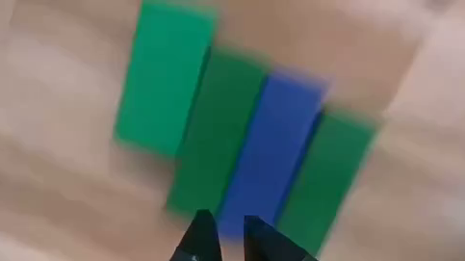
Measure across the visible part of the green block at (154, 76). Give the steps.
Actual size ≈ 2.9 cm
Endpoints: (128, 70), (196, 87)
Size in pixels = √((196 - 128)² + (87 - 70)²) = 70 px
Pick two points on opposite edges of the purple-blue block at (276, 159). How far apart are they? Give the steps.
Actual size ≈ 2.5 cm
Endpoints: (243, 147), (298, 167)
Size in pixels = √((298 - 243)² + (167 - 147)²) = 59 px
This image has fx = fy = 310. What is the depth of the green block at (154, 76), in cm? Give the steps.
Depth = focal length × actual size / size in pixels = 310 × 2.9 / 70 = 12.8 cm
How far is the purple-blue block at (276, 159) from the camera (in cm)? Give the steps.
Depth = focal length × actual size / size in pixels = 310 × 2.5 / 59 = 13.1 cm
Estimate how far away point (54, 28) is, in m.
0.139
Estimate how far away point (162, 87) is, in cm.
12.9
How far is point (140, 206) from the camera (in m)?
0.157
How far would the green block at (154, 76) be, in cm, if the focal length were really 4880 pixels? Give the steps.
Depth = focal length × actual size / size in pixels = 4880 × 2.9 / 70 = 202.2 cm
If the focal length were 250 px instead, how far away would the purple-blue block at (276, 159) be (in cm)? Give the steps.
Depth = focal length × actual size / size in pixels = 250 × 2.5 / 59 = 10.6 cm
